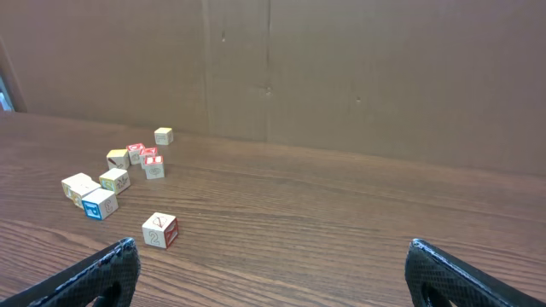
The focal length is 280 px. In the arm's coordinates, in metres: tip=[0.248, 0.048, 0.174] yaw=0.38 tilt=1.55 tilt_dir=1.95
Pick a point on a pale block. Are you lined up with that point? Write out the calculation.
Pale block: pixel (159, 227)
Spot straight below the gripper: below the picture
Offset right in the picture ≈ -0.131 m
Offset up in the picture ≈ 0.191 m
Picture right, in the arm's axes = (cos(yaw), sin(yaw)) = (cos(0.38), sin(0.38)) = (0.929, 0.371)
Picture up, in the arm's axes = (-sin(yaw), cos(yaw)) = (-0.371, 0.929)
Move = offset right · picture right + offset up · picture up = -0.131 · (0.929, 0.371) + 0.191 · (-0.371, 0.929) = (-0.193, 0.129) m
New position = tip + move = (0.248, 0.048) + (-0.193, 0.129) = (0.055, 0.177) m
Distance to move = √((-0.193)² + 0.129²) = 0.232 m
Lined up (within 0.02 m)? 0.232 ≥ 0.02, so no
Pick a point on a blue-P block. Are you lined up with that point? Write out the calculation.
Blue-P block: pixel (91, 208)
Spot straight below the gripper: below the picture
Offset right in the picture ≈ -0.246 m
Offset up in the picture ≈ 0.237 m
Picture right, in the arm's axes = (cos(yaw), sin(yaw)) = (cos(0.38), sin(0.38)) = (0.929, 0.371)
Picture up, in the arm's axes = (-sin(yaw), cos(yaw)) = (-0.371, 0.929)
Move = offset right · picture right + offset up · picture up = -0.246 · (0.929, 0.371) + 0.237 · (-0.371, 0.929) = (-0.316, 0.129) m
New position = tip + move = (0.248, 0.048) + (-0.316, 0.129) = (-0.068, 0.177) m
Distance to move = √((-0.316)² + 0.129²) = 0.341 m
Lined up (within 0.02 m)? 0.341 ≥ 0.02, so no
